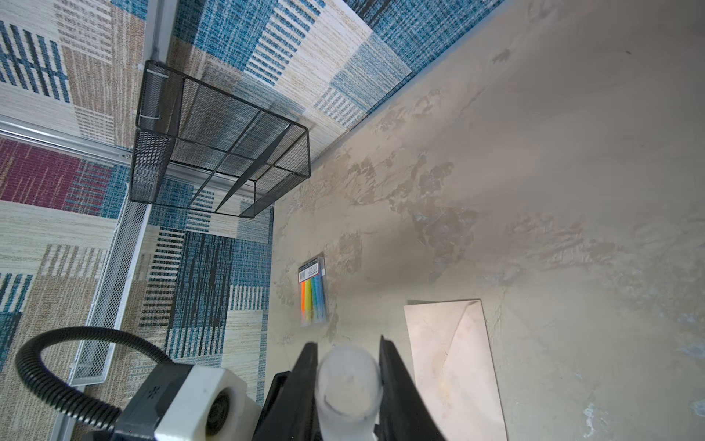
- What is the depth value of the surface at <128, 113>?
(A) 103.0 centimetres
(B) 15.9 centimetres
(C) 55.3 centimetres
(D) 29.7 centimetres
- C
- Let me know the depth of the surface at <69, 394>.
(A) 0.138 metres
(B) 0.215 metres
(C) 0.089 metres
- A
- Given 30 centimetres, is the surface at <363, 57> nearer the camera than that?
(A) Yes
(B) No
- B
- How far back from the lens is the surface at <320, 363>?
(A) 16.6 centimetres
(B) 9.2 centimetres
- B
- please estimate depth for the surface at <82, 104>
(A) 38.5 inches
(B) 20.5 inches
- B
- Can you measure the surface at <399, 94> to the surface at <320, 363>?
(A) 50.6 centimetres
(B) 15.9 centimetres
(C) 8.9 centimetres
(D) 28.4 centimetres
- A
